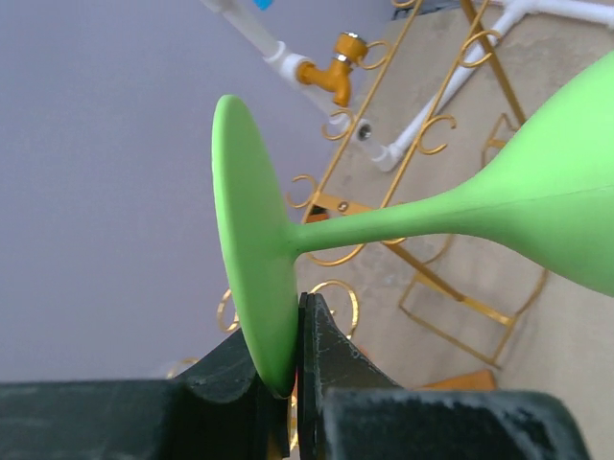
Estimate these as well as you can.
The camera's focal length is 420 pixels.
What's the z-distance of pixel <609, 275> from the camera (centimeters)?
9.3 centimeters or so.
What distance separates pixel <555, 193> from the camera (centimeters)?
Its depth is about 9.0 centimeters.
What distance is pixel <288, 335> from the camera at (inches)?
Around 3.8 inches.
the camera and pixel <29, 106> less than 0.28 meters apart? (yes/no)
No
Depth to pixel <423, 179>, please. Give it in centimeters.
Close to 71.7 centimeters.
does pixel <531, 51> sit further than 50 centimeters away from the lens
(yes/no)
Yes
